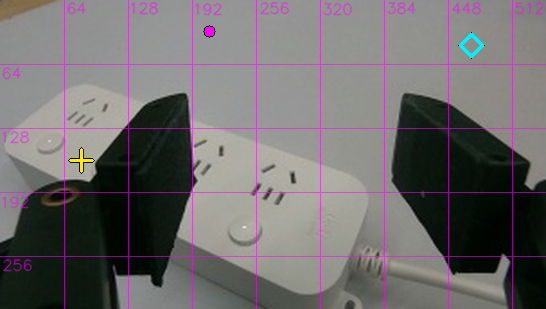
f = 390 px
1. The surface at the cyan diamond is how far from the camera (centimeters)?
31.9 cm
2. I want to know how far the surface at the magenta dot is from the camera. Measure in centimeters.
35.1 cm
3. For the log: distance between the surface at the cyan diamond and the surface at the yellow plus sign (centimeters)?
30.4 cm
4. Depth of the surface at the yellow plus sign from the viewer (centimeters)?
20.9 cm
